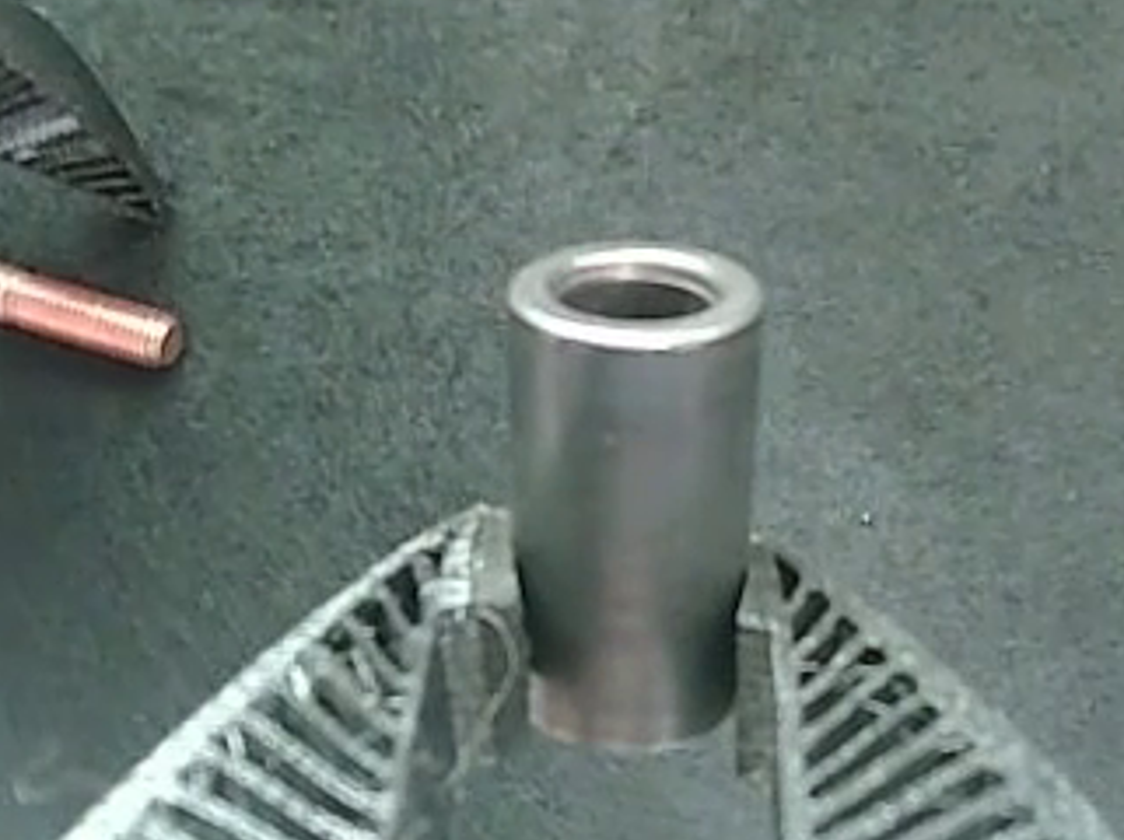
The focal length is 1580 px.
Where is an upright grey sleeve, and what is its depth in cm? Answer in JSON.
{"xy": [632, 481], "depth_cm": 11.7}
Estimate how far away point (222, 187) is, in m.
0.281
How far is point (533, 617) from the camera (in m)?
0.126
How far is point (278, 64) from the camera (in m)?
0.283
